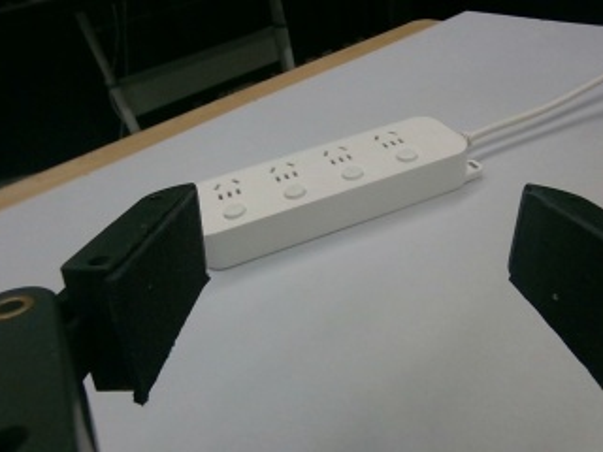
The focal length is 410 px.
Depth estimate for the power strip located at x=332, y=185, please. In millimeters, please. roughly 279mm
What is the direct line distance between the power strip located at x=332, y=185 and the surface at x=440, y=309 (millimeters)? roughly 109mm
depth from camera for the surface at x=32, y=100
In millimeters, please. roughly 1623mm
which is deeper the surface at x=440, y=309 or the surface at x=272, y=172 the surface at x=272, y=172
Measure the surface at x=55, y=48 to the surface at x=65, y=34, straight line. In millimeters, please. roughly 60mm
